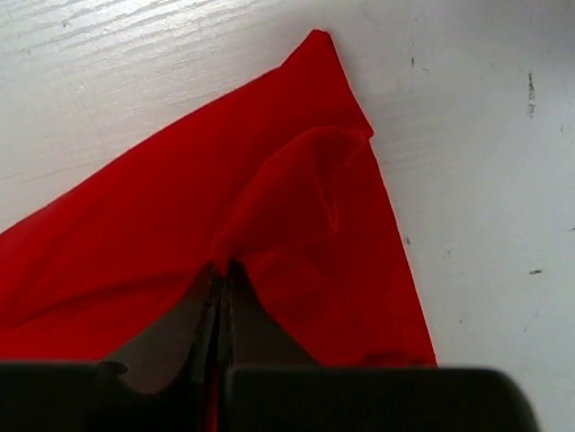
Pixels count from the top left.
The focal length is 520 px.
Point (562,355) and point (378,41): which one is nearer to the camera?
point (378,41)
